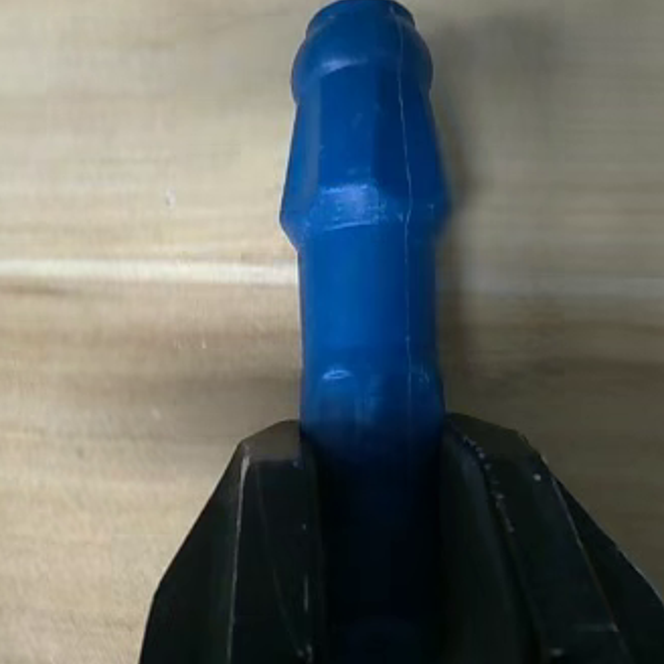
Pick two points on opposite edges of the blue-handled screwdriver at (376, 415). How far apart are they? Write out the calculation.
Physical size ≈ 1.7 cm
Opposite edges: (300, 415), (442, 415)
Size in the image = 442 − 300 = 142 px
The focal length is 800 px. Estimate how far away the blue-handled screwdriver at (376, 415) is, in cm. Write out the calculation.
Depth = focal length × physical size / size in the image = 800 × 1.7 / 142 = 9.6 cm
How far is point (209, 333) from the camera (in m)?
0.12
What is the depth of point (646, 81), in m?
0.12
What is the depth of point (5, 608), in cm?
11.3
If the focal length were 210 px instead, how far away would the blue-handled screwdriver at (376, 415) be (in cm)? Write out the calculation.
Depth = focal length × physical size / size in the image = 210 × 1.7 / 142 = 2.5 cm
